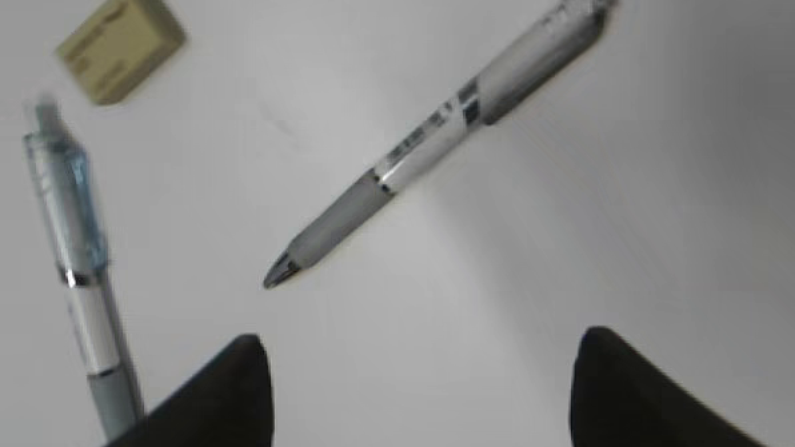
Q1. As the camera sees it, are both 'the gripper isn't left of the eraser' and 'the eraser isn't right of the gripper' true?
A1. Yes

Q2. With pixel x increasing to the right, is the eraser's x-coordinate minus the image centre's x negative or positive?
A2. Negative

